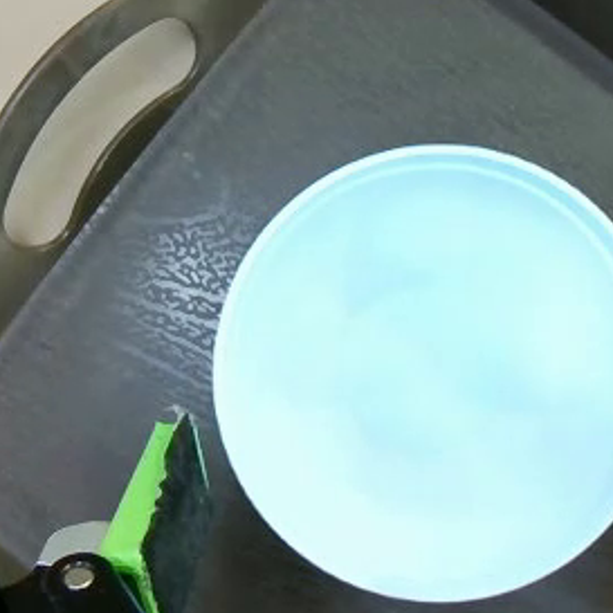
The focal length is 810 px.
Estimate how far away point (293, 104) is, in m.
0.251
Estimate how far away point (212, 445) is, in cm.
23.1
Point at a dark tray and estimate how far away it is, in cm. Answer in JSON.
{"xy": [394, 1], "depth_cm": 26.0}
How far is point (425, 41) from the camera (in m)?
0.259
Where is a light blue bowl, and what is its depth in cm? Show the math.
Location: (438, 367)
Opposite edges: (440, 147), (440, 600)
Size in pixels = 600 - 147 = 453 px
True size ≈ 11.0 cm
Distance = focal length × true size / size in pixels = 810 × 11.0 / 453 = 19.7 cm
